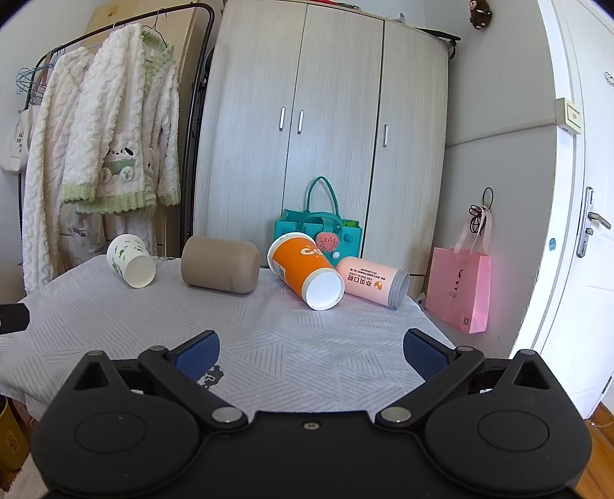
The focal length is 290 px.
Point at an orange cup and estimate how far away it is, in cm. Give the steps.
Position in the image: (295, 257)
Edges: (290, 287), (323, 255)
Size in pixels = √((323 - 290)² + (287 - 255)²) = 46 px
Actual size ≈ 6.7 cm
Depth = focal length × actual size / size in pixels = 290 × 6.7 / 46 = 42.2 cm
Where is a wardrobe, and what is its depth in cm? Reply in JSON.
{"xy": [314, 89], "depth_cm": 98.3}
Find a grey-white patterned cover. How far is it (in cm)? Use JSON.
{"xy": [288, 357], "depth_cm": 27.6}
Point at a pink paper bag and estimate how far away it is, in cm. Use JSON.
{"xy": [459, 281], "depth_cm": 92.1}
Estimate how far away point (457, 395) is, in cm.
6.8
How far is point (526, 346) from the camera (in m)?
0.676
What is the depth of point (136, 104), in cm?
64.7
